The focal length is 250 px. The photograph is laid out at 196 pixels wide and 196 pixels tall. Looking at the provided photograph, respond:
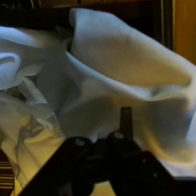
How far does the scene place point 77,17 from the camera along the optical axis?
0.543 ft

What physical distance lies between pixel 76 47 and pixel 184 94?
7.9 cm

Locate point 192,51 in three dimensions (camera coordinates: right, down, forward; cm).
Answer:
(44.0, -21.7, 111.9)

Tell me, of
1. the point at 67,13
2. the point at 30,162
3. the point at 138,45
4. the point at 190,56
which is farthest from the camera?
the point at 190,56

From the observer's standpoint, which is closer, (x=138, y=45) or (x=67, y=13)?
(x=138, y=45)

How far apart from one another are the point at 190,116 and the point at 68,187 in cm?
9.8

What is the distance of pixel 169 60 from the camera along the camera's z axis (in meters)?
0.16

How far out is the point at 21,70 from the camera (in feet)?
0.77

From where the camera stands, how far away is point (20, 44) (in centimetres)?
21.6

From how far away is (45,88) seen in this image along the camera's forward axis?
22.2 centimetres

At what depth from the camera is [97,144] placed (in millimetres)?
126

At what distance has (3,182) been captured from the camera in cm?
50.1

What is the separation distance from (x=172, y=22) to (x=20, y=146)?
0.23 metres

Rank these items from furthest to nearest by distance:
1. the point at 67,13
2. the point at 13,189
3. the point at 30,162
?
the point at 13,189, the point at 30,162, the point at 67,13

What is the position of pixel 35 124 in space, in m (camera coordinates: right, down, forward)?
(-0.073, 0.031, 0.303)

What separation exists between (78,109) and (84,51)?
0.04 metres

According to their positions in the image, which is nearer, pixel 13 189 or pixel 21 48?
pixel 21 48

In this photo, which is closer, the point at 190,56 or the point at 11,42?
the point at 11,42

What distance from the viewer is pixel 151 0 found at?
6.42 inches

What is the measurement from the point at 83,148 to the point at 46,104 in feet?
0.51

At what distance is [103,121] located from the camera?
7.30 inches

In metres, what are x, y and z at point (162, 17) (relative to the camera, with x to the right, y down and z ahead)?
(0.043, -0.054, 0.163)

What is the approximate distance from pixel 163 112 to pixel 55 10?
118 millimetres
